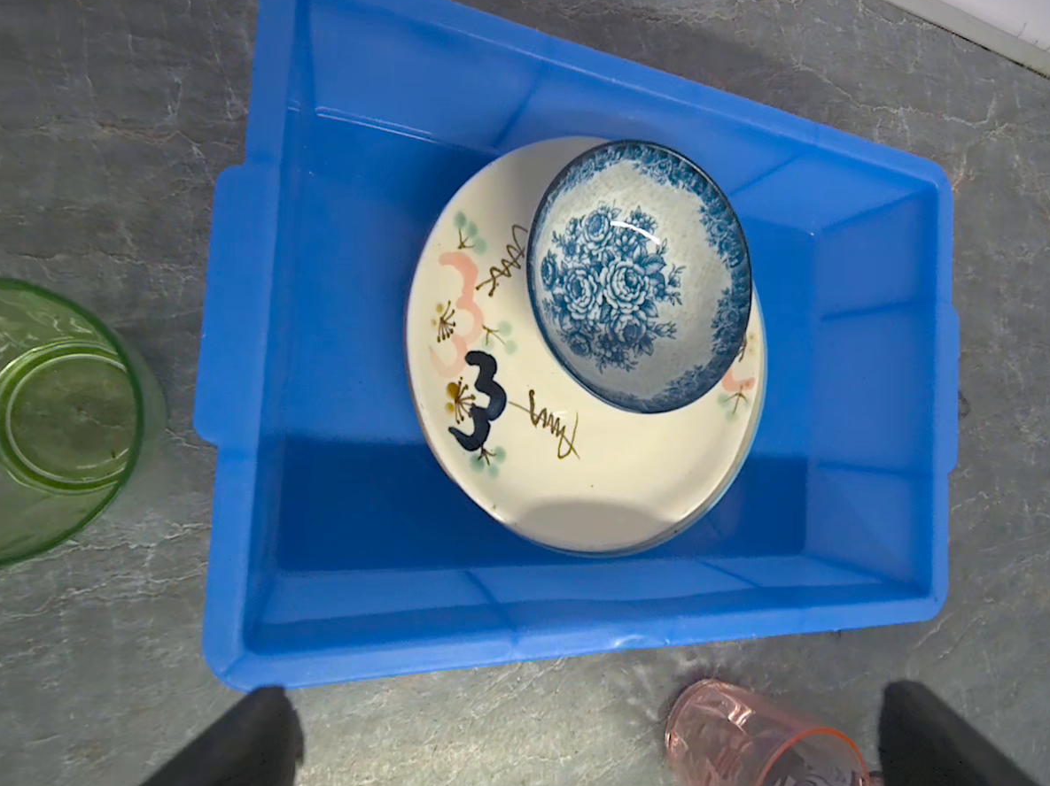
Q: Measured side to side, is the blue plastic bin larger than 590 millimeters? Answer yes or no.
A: no
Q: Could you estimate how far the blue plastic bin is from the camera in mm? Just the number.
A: 295
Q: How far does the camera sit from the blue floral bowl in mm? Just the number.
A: 317
